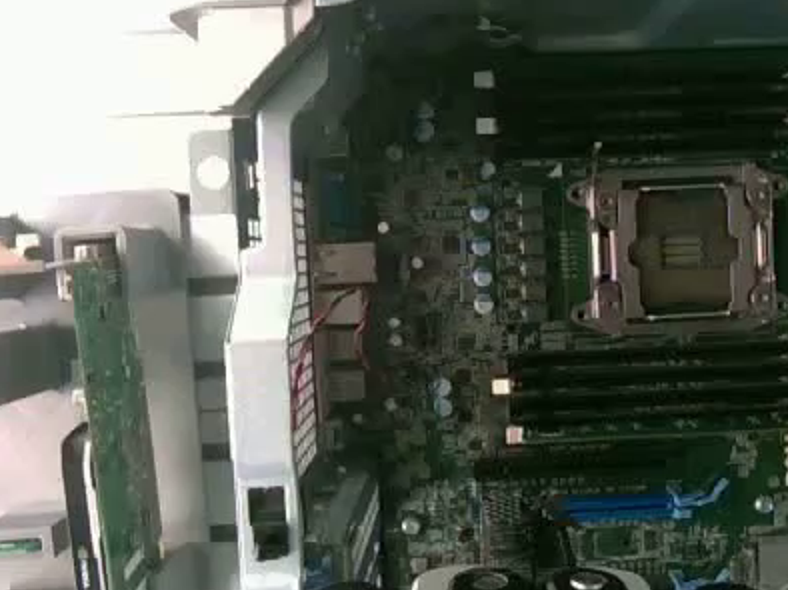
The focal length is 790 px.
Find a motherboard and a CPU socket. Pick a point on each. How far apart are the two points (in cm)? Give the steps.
Motherboard: pixel (661, 341), depth ≈ 36.0 cm
CPU socket: pixel (683, 235), depth ≈ 36.0 cm
Offset in the image plane ≈ 4.9 cm
Depth offset = 36.0 - 36.0 = 0.0 cm
Total distance = √(offset in the image plane² + depth offset²) = √(4.9² + 0.0²) = 4.9 cm
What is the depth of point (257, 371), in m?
0.208
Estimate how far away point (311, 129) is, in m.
0.270
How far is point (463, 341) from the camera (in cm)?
35.8
